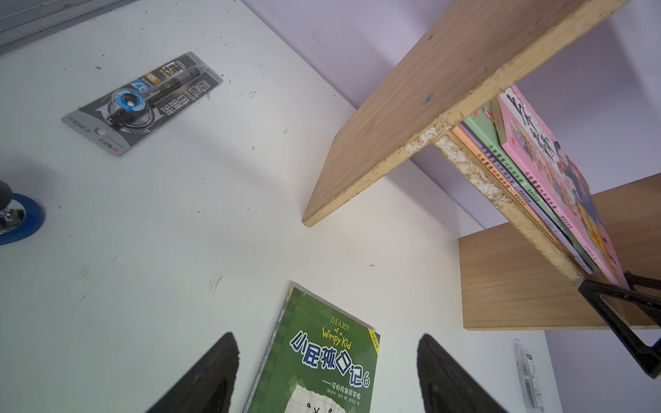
In the wrist view, how should the gripper be shifted to sit in line with the green book seen at (x=315, y=374)? 1.4cm to the left, 18.7cm down
To point the jaws dead-on at the pink cartoon book seen at (x=528, y=142), how much should they move horizontally and vertically in the gripper's own frame? 19.0cm to the right, 4.4cm up
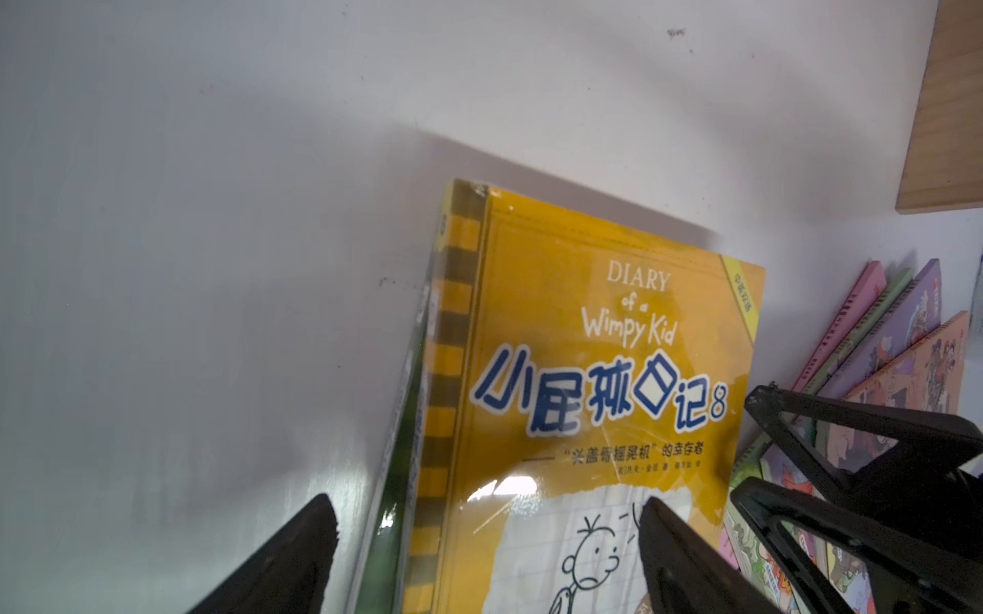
In the wrist view, how should the gripper be shifted to sit in line with the yellow book seen at (x=592, y=325)? 3.5cm to the right, 3.3cm up
